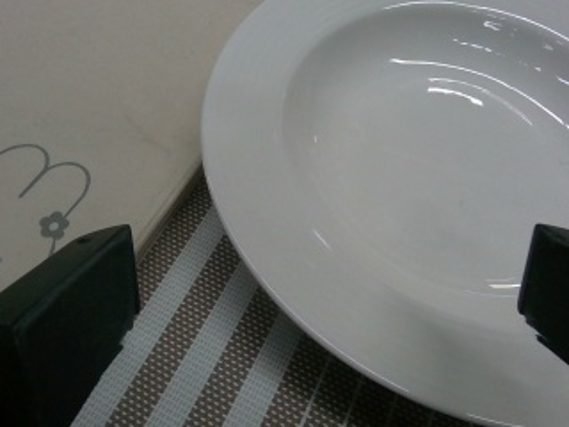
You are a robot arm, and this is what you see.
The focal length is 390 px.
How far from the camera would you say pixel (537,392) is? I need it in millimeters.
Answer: 108 mm
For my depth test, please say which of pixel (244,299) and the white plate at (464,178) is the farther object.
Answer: the white plate at (464,178)
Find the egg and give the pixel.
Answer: no egg visible
